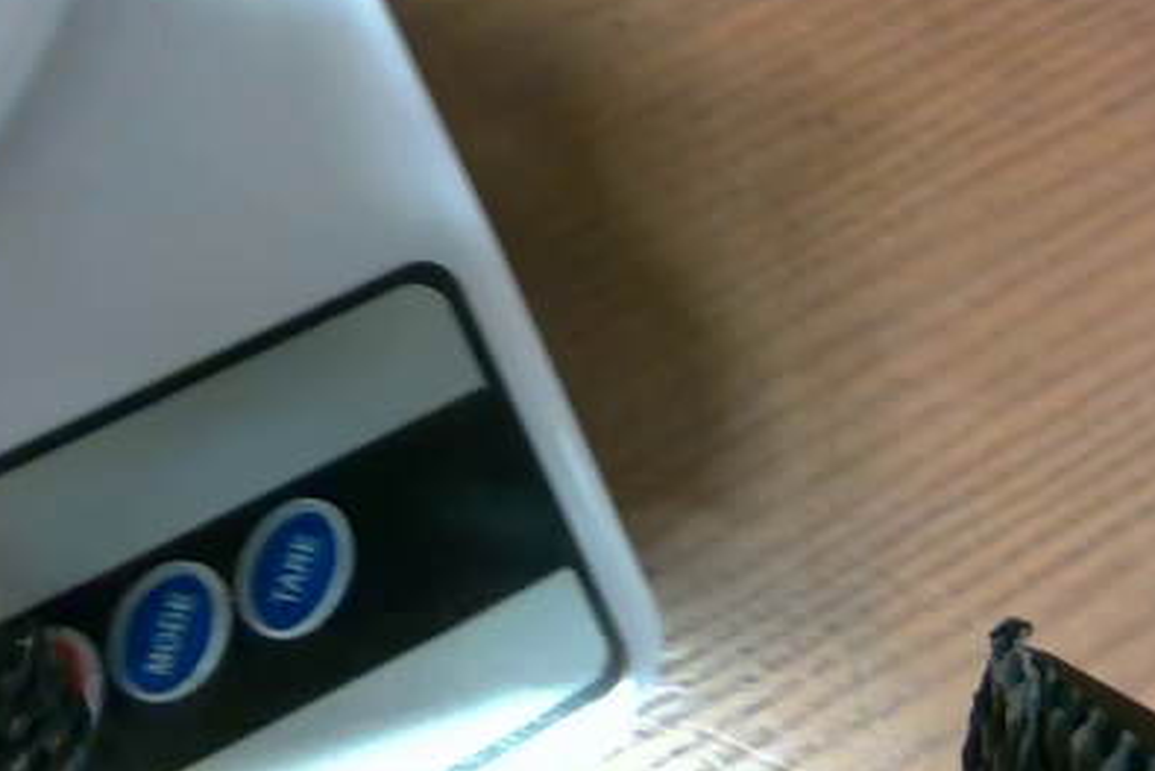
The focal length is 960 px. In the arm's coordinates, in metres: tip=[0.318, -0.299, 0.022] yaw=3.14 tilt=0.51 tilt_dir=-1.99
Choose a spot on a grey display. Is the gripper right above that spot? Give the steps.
Grey display: pixel (174, 473)
Spot straight below the gripper: (497, 664)
Error right in the picture ≈ -0.034 m
Error up in the picture ≈ 0.022 m
Picture right, in the arm's axes = (cos(yaw), sin(yaw)) = (cos(3.14), sin(3.14)) = (-1.000, 0.002)
Picture up, in the arm's axes = (-sin(yaw), cos(yaw)) = (-0.002, -1.000)
Move = error right × picture right + error up × picture up = -0.034 × (-1.000, 0.002) + 0.022 × (-0.002, -1.000) = (0.034, -0.022) m
Goal = tip + move = (0.318, -0.299) + (0.034, -0.022) = (0.352, -0.321) m
Length of the move = √(0.034² + (-0.022)²) = 0.040 m
Lined up (within 0.02 m)? 0.040 ≥ 0.02, so no
